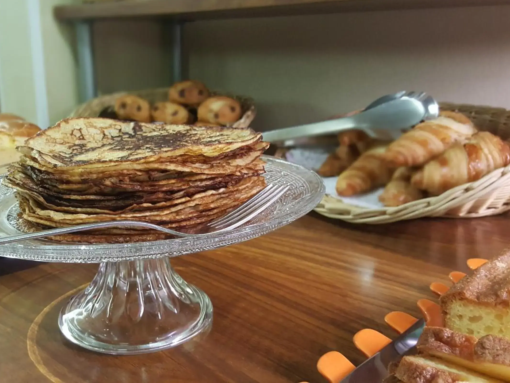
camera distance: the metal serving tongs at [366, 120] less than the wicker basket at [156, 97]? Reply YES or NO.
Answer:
YES
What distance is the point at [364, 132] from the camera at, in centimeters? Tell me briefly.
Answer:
About 66.4 cm.
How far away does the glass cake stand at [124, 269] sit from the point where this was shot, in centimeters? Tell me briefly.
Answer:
Close to 42.4 cm.
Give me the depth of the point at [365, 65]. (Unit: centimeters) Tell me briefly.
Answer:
About 76.9 cm.
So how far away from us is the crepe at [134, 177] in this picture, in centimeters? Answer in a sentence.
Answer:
It's about 36.8 cm away.
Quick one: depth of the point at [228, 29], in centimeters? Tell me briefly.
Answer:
Close to 93.1 cm.
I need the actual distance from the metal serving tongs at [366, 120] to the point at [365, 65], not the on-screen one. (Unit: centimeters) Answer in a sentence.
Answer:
The distance is about 16.0 cm.
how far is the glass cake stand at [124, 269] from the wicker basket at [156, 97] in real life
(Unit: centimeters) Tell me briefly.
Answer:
~49.3 cm
